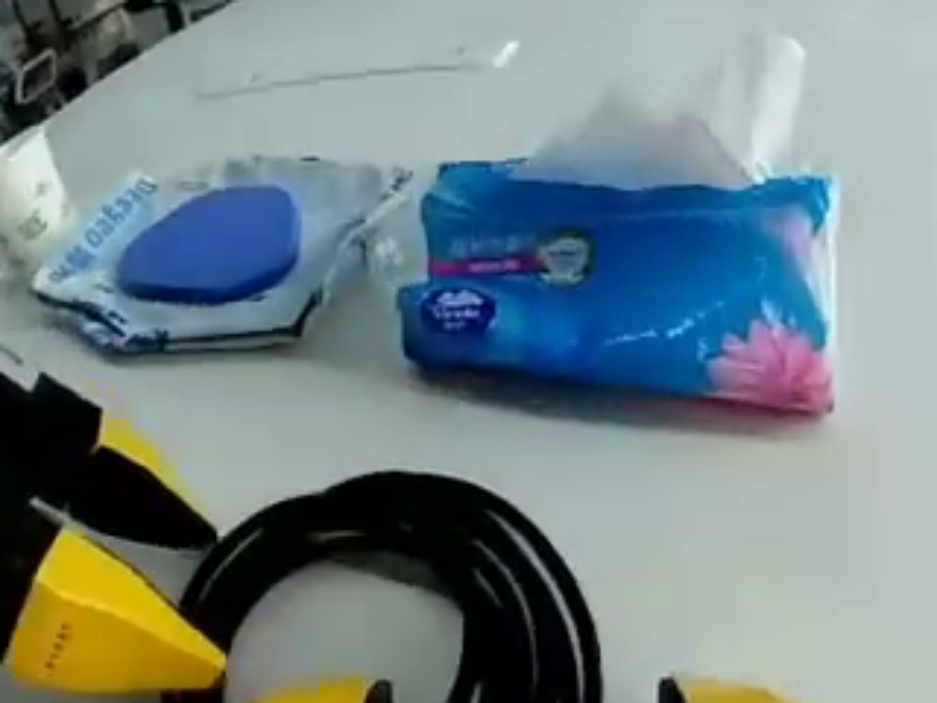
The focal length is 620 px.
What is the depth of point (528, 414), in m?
0.193
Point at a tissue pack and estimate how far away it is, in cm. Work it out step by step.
Location: (683, 291)
Edges: (614, 384), (622, 188)
Size in pixels = √((622 − 614)² + (384 − 188)²) = 196 px
True size ≈ 5.8 cm
Distance = focal length × true size ÷ size in pixels = 620 × 5.8 ÷ 196 = 18.3 cm
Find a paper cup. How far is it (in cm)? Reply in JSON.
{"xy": [13, 191], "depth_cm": 26.1}
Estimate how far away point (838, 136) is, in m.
0.292
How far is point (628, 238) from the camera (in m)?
0.178
